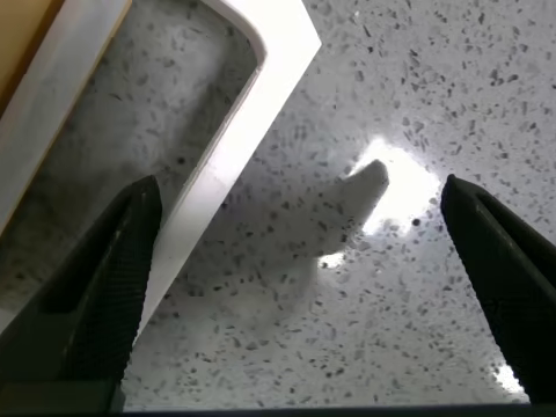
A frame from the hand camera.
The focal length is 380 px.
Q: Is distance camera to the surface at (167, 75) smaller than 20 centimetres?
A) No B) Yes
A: B
